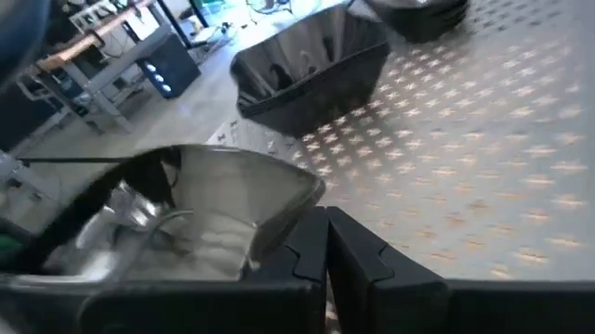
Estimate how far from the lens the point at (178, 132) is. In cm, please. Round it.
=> 252 centimeters.
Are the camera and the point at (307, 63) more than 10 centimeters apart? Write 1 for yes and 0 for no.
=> 1
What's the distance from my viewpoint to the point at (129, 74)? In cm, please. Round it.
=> 313 centimeters.
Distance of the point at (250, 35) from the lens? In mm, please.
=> 3596 millimeters.
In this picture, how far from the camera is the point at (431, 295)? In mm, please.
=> 38 millimeters.
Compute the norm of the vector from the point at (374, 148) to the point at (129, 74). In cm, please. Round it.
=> 363 centimeters.
